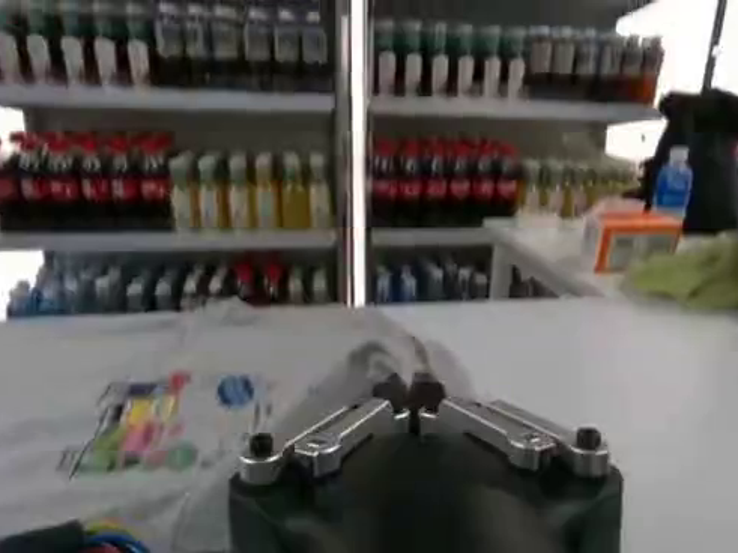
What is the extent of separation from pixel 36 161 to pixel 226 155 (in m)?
0.454

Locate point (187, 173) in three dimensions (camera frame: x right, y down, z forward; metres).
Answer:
(-0.477, -0.270, 1.340)

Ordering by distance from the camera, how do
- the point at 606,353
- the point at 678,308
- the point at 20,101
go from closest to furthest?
the point at 606,353
the point at 678,308
the point at 20,101

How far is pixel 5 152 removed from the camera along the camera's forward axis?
130.5 centimetres

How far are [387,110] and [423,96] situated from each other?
121 mm

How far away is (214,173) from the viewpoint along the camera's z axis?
1.352m

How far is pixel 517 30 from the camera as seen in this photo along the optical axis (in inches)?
53.82

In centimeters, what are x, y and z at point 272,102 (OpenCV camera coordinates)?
(-24.3, -44.2, 129.1)

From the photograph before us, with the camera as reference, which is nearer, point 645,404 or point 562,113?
point 645,404

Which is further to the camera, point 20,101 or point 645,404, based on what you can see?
point 20,101

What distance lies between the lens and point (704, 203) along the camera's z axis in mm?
1152

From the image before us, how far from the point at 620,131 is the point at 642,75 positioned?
0.995 feet

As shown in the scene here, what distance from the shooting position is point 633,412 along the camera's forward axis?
429 millimetres

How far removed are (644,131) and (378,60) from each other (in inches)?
35.64

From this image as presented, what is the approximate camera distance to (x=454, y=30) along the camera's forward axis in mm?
1343

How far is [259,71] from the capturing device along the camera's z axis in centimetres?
132.3

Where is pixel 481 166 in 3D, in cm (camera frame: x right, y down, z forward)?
(32.6, -31.7, 142.1)

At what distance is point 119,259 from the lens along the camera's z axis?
155.7 cm

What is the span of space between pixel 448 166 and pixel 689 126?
1.989ft

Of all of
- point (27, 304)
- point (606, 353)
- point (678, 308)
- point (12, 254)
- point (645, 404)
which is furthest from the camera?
point (12, 254)

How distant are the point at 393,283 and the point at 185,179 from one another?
2.113 ft

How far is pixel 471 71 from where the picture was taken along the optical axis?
1364 mm

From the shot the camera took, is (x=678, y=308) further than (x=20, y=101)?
No
